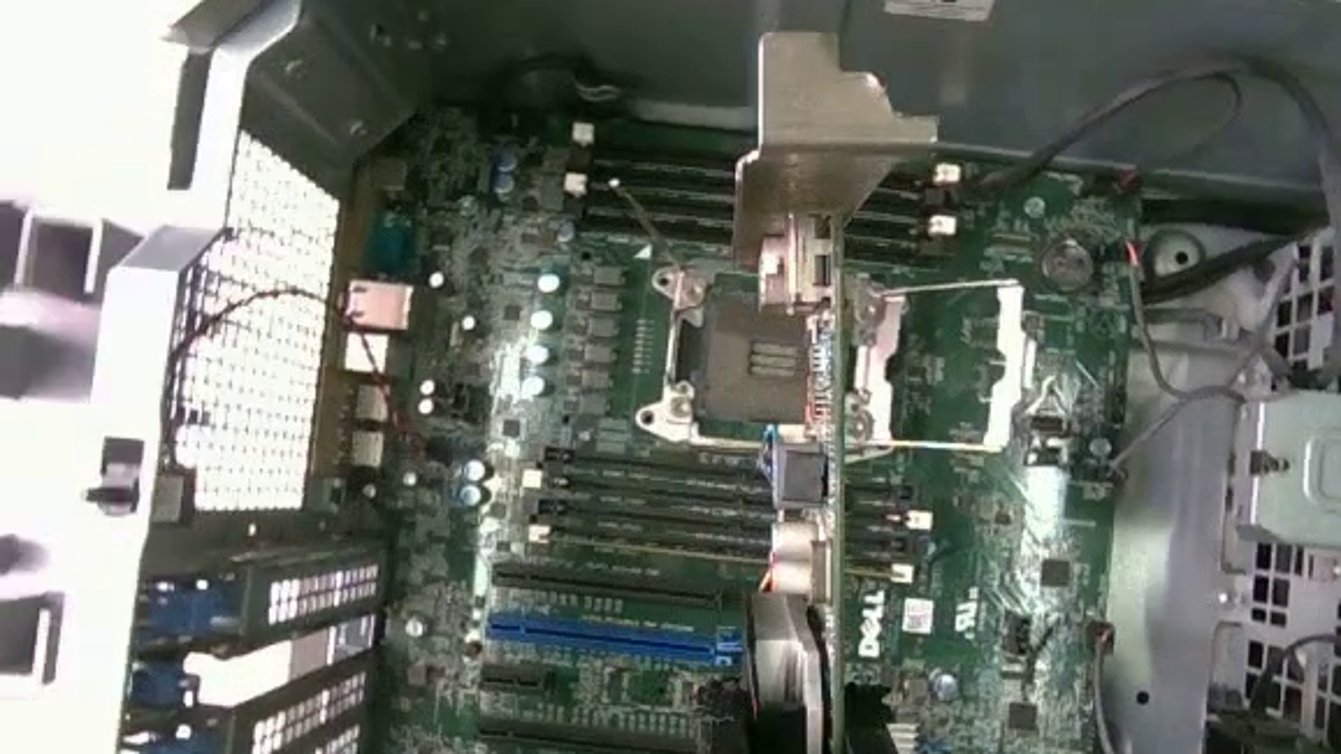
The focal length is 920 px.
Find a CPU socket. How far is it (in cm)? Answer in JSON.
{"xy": [734, 358], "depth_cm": 36.5}
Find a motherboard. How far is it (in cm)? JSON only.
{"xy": [599, 393], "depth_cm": 36.5}
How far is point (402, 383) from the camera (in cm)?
35.9
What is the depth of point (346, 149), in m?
0.31
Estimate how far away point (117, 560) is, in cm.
21.4
